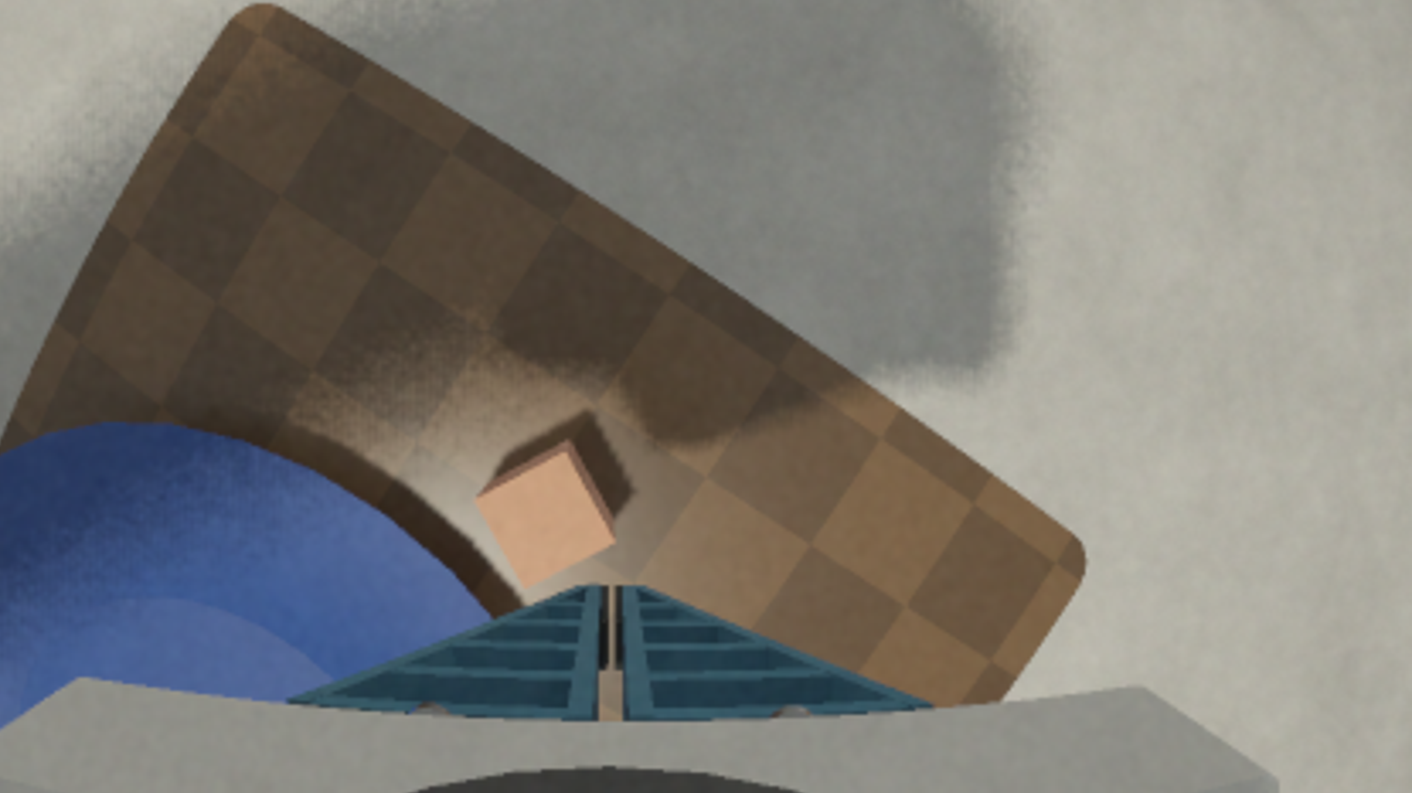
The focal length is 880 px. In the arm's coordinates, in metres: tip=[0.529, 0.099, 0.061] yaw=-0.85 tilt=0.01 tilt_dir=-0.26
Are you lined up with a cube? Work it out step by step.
Cube: pixel (546, 515)
Spot straight below the gripper: (610, 544)
Offset right in the picture ≈ -0.015 m
Offset up in the picture ≈ 0.007 m
Picture right, in the arm's axes = (cos(yaw), sin(yaw)) = (cos(-0.85), sin(-0.85)) = (0.660, -0.751)
Picture up, in the arm's axes = (-sin(yaw), cos(yaw)) = (0.751, 0.660)
Move = offset right × picture right + offset up × picture up = -0.015 × (0.660, -0.751) + 0.007 × (0.751, 0.660) = (-0.005, 0.016) m
New position = tip + move = (0.529, 0.099) + (-0.005, 0.016) = (0.524, 0.115) m
Distance to move = √((-0.005)² + 0.016²) = 0.017 m
Lined up (within 0.02 m)? 0.017 < 0.02, so yes
